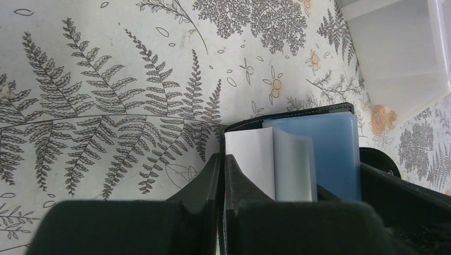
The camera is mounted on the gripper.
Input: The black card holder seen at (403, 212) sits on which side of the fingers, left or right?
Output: right
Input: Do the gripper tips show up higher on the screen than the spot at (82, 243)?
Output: yes
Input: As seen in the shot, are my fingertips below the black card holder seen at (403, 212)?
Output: no
